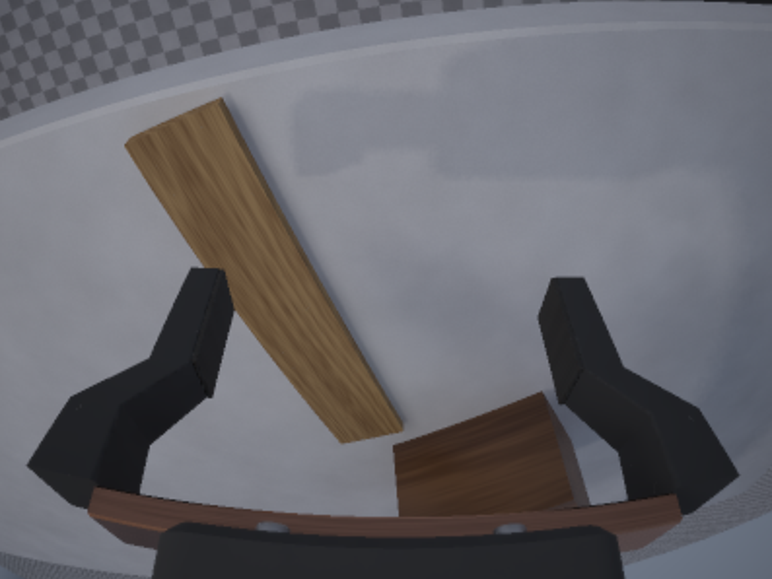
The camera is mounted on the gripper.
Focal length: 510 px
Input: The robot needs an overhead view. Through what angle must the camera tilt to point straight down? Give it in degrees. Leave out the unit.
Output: 44
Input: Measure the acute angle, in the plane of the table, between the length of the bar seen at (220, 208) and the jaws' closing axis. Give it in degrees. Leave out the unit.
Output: 70
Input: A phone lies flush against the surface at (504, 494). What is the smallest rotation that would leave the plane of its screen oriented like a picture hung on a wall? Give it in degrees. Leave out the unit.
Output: 0
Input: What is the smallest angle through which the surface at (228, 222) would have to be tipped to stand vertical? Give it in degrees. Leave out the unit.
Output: 90
